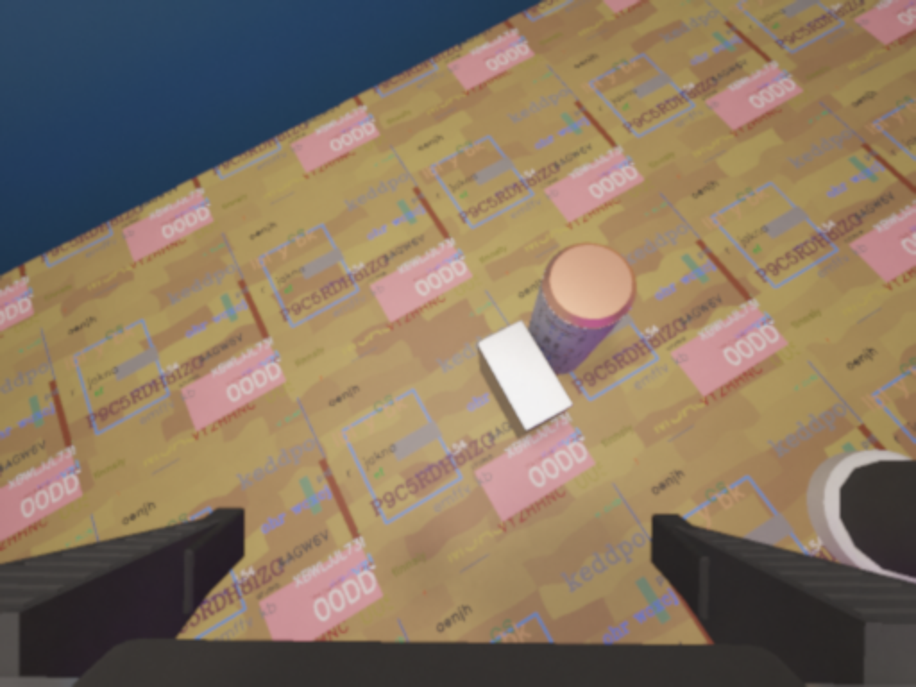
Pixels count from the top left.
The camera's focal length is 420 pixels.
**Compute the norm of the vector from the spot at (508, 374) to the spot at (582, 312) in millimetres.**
66

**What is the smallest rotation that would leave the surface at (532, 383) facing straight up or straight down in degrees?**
0

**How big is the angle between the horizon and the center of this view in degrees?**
73

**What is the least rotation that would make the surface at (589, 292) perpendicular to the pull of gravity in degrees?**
0

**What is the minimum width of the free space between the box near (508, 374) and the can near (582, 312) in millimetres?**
7

